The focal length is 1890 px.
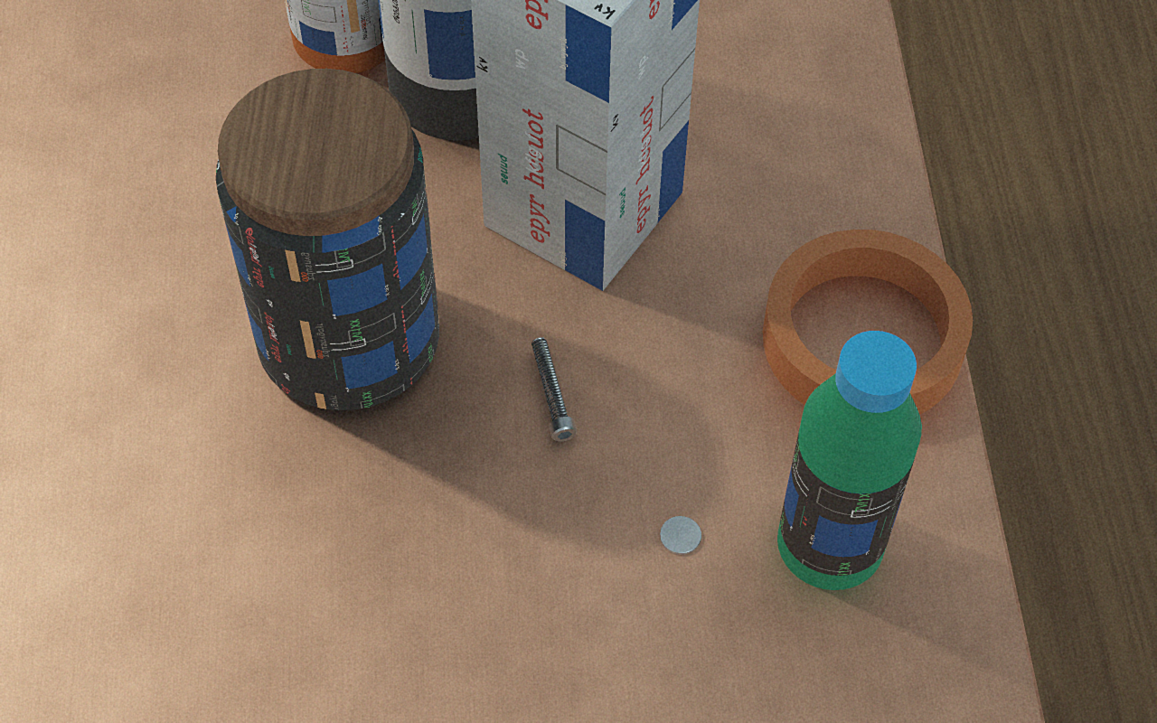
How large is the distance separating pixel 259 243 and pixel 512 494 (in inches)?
6.84

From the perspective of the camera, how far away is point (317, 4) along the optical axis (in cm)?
97.1

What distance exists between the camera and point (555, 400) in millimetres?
893

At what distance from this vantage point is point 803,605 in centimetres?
84.8

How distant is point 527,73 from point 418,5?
3.91 inches

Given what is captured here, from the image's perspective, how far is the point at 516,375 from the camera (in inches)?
35.92

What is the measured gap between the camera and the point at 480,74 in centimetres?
86.0

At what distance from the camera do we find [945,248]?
2.092 metres

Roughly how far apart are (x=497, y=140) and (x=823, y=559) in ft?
0.817

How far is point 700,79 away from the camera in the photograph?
3.328 feet

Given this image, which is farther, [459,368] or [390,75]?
[390,75]

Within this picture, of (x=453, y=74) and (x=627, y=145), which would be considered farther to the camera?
(x=453, y=74)

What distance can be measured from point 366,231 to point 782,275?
22.6 centimetres

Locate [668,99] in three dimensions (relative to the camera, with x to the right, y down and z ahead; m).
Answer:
(0.042, -0.122, 0.883)

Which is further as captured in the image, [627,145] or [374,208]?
[627,145]

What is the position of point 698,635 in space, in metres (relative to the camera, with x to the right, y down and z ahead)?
(0.053, 0.122, 0.840)

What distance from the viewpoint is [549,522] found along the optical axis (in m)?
0.870
